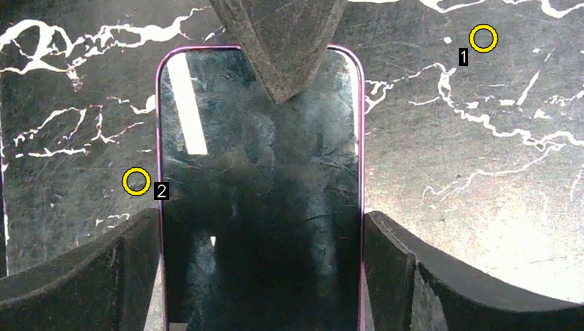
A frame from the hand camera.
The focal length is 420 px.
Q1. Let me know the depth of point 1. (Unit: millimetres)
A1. approx. 189 millimeters

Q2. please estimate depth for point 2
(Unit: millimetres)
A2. approx. 183 millimeters

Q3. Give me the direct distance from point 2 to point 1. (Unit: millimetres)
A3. approx. 167 millimeters

